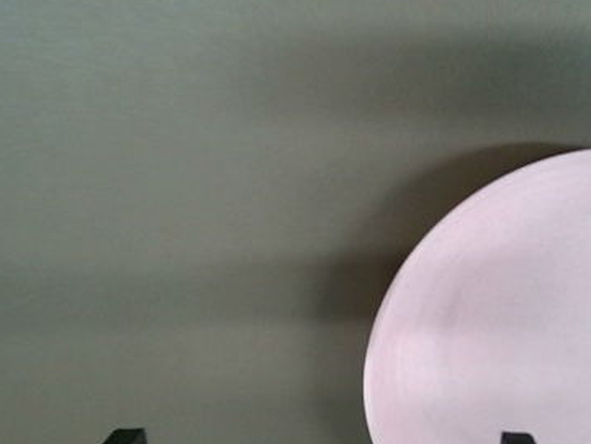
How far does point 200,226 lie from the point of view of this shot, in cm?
26.9

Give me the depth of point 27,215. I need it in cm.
26.9

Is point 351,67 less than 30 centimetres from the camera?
yep

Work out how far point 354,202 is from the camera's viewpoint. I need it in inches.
10.5

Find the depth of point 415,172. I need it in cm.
26.3

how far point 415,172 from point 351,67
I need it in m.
0.050

